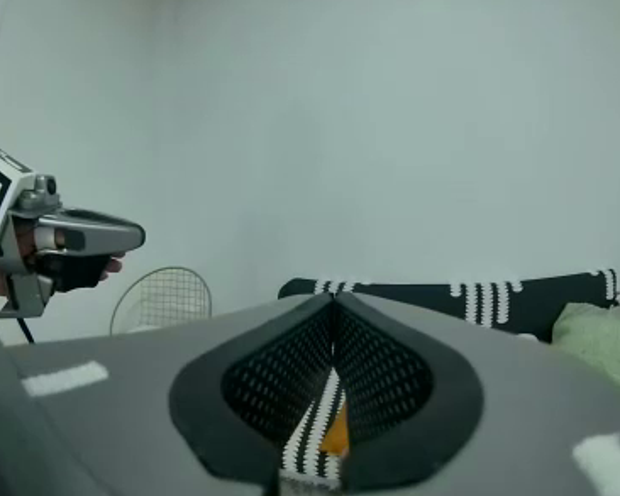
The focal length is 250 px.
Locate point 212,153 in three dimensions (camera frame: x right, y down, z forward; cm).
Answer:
(-59.1, -53.4, 141.1)

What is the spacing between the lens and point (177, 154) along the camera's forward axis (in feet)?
4.95

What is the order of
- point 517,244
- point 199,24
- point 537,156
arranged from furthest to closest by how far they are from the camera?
point 199,24
point 517,244
point 537,156

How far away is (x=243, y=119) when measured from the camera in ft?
4.20

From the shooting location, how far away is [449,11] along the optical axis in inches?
29.43

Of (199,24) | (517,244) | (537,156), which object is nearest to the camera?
(537,156)

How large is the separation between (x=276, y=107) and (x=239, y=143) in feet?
0.98

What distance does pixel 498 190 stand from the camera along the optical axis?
0.98 meters

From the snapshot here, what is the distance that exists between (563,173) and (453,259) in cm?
68.9

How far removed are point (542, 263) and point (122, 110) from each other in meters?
2.50

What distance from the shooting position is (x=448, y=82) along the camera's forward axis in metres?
0.89

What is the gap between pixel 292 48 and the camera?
1062mm

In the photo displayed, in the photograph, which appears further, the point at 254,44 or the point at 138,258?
the point at 138,258

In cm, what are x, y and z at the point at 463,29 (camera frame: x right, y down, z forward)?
(71.2, -97.3, 76.5)

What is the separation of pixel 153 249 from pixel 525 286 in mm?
2168

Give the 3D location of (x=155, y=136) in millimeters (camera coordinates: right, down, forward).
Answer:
(-1084, -696, 1514)

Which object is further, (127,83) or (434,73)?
(127,83)

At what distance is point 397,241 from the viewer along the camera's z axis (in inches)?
48.12

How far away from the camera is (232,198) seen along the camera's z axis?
1.45m

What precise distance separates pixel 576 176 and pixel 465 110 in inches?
25.97

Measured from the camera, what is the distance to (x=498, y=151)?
92.1cm

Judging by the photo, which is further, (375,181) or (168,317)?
(168,317)

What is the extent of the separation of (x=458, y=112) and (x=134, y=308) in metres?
2.10
